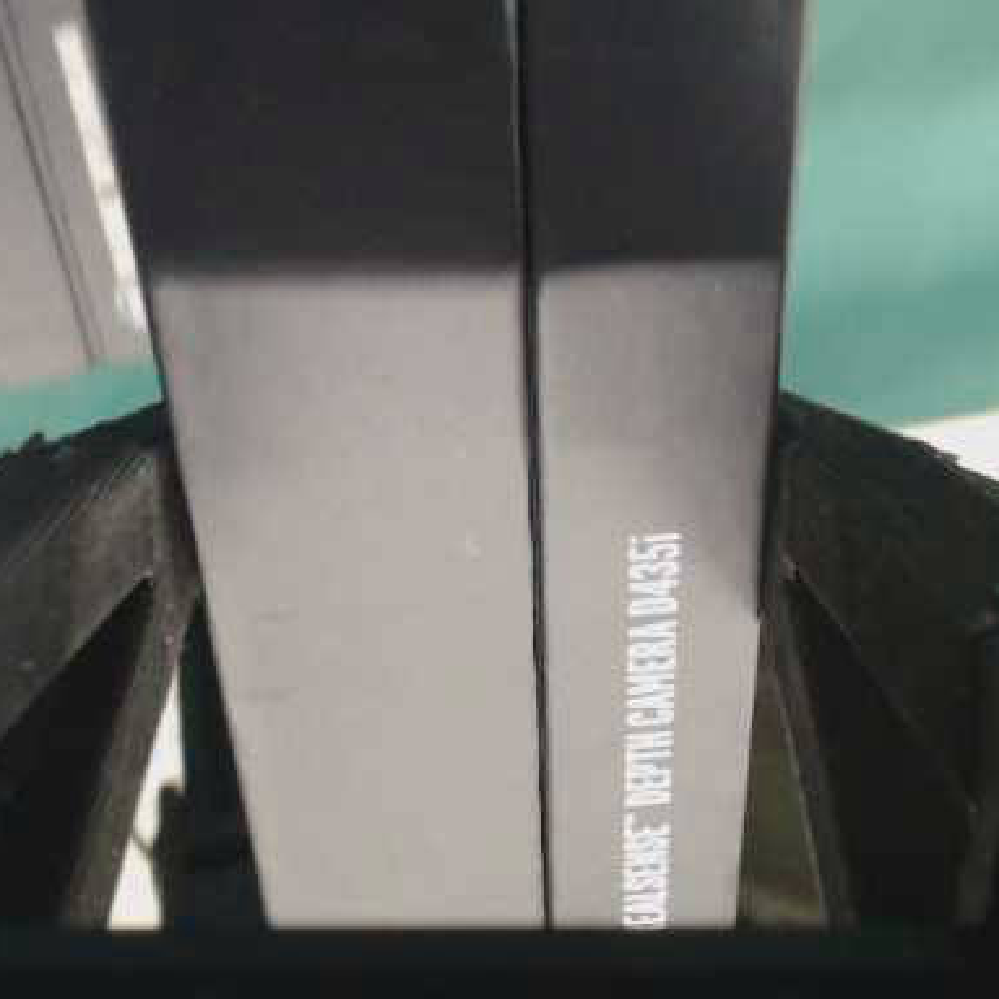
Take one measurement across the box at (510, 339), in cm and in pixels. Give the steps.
Actual size ≈ 5.3 cm
Opposite edges: (154, 339), (779, 339)
Size in pixels = 779 - 154 = 625 px
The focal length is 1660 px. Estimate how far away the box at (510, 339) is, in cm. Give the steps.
Distance from the camera = focal length * actual size / size in pixels = 1660 * 5.3 / 625 = 14.1 cm
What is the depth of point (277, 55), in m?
0.123
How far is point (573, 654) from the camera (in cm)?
16.2
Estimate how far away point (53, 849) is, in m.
0.133
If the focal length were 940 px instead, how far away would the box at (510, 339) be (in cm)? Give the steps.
Distance from the camera = focal length * actual size / size in pixels = 940 * 5.3 / 625 = 8.0 cm
